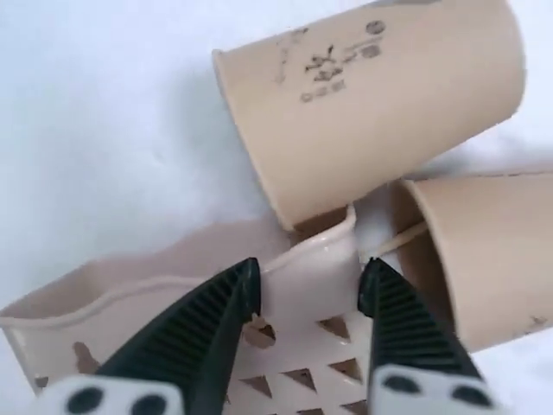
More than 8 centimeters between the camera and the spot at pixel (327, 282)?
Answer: Yes.
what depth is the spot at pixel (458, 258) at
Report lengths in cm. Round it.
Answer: 12 centimeters.
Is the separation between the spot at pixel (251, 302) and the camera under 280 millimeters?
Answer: Yes.
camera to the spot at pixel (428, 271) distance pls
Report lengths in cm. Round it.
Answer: The spot at pixel (428, 271) sits about 19 centimeters away.
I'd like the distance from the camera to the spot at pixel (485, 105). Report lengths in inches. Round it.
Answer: I'd say 5 inches.
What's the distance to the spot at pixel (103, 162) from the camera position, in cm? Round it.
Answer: The spot at pixel (103, 162) sits about 19 centimeters away.
